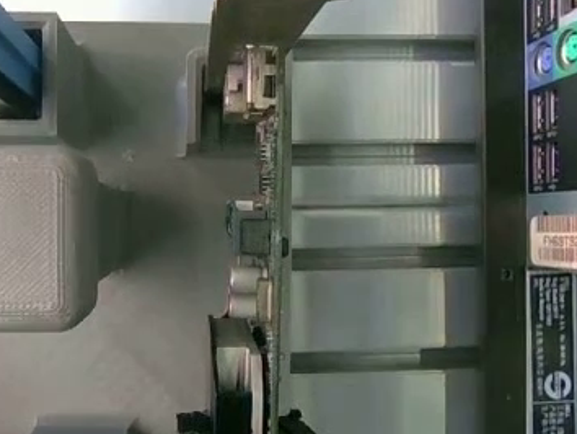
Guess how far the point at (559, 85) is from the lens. Approximately 8.8 in
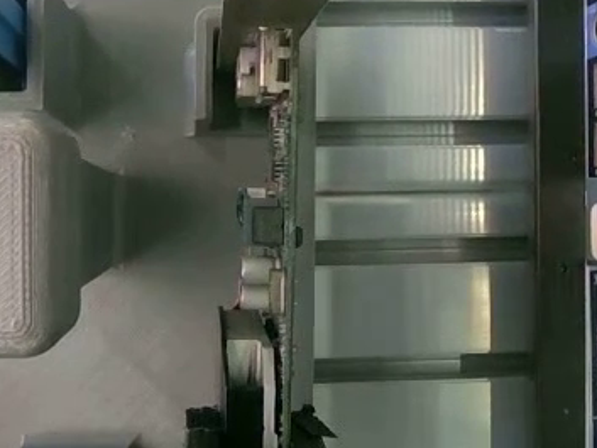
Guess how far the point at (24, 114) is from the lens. Approximately 3.0 in
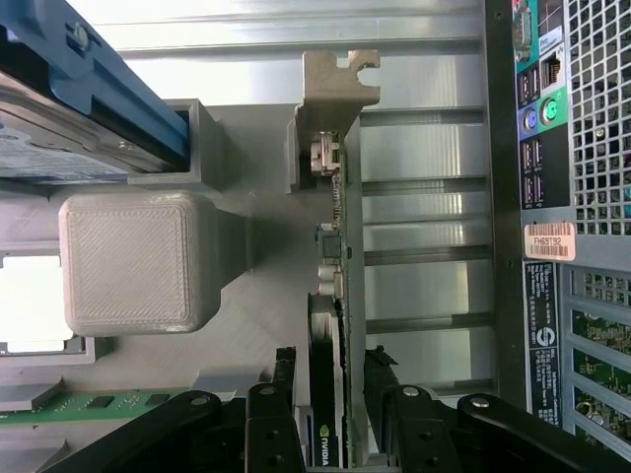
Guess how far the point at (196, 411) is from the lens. Approximately 3.6 in
